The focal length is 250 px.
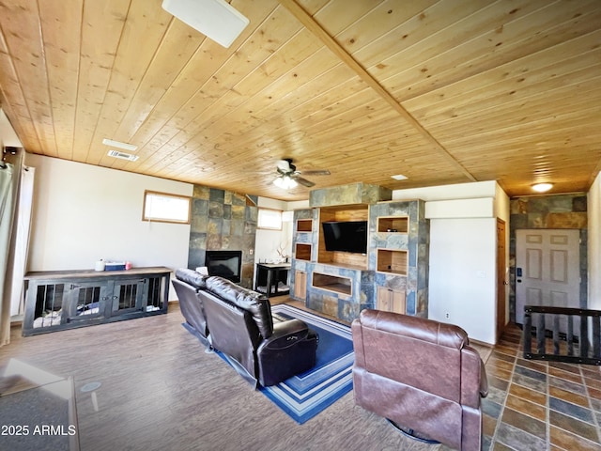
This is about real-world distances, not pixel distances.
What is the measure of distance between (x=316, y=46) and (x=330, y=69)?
0.75 feet

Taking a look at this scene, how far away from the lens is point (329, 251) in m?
5.97

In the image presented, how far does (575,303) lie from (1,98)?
868 centimetres

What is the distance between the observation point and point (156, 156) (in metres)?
3.89

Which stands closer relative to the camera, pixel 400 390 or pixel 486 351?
pixel 400 390

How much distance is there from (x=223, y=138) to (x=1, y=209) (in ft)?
8.06

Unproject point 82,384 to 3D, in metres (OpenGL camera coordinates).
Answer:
(-2.24, -1.63, -2.52)

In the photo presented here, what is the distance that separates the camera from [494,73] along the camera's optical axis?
163 centimetres

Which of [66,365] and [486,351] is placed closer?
[66,365]

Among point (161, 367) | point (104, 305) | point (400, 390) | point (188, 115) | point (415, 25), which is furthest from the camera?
point (104, 305)

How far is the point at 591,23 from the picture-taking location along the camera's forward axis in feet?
4.00

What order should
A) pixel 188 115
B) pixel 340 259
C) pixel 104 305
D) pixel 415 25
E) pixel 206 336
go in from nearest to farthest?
pixel 415 25 → pixel 188 115 → pixel 206 336 → pixel 104 305 → pixel 340 259

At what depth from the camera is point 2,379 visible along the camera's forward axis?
2566mm

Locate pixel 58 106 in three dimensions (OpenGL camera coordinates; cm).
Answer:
(-242, 119, -246)

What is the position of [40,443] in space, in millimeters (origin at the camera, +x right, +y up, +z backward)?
(-1925, -1612, -1825)

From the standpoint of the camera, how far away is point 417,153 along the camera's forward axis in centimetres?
317

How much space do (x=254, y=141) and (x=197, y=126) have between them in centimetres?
66

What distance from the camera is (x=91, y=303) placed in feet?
13.7

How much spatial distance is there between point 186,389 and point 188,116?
2785mm

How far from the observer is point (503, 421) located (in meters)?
2.26

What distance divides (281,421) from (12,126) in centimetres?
443

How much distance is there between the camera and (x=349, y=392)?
260 cm

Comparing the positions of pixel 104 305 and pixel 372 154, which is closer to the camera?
pixel 372 154
